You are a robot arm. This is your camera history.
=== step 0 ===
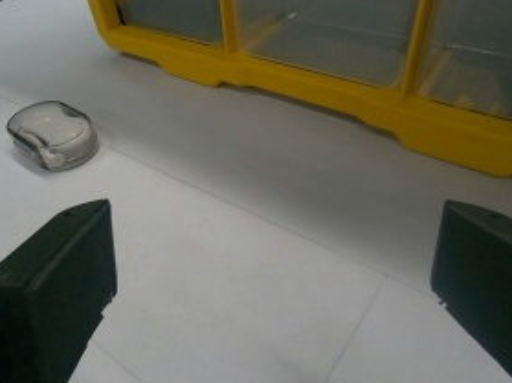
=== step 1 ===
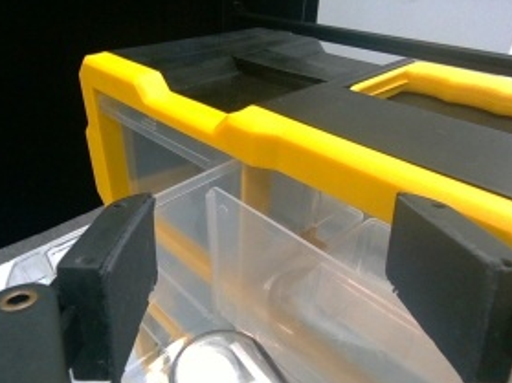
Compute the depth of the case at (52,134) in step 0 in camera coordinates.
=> 23.6 centimeters
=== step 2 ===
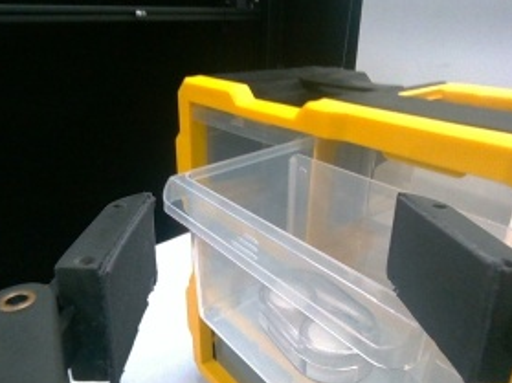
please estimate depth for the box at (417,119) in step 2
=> 18.1 centimeters
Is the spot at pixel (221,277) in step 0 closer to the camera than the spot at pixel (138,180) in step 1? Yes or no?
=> yes
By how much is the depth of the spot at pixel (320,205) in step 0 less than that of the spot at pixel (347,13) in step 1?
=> 138.9 centimeters
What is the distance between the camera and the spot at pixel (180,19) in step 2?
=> 125.6 centimeters
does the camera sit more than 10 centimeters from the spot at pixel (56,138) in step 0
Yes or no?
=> yes
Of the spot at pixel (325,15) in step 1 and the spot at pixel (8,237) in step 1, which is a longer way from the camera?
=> the spot at pixel (325,15) in step 1
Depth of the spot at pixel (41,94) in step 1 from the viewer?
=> 110.9 centimeters
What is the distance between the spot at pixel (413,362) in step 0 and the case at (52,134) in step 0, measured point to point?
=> 22.4 centimeters
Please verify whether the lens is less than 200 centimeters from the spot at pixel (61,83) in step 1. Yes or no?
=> yes
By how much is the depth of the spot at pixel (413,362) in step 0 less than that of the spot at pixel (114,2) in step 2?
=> 101.3 centimeters
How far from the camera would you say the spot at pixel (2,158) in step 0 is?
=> 25.3 centimeters
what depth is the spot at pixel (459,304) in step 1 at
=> 7.7 centimeters
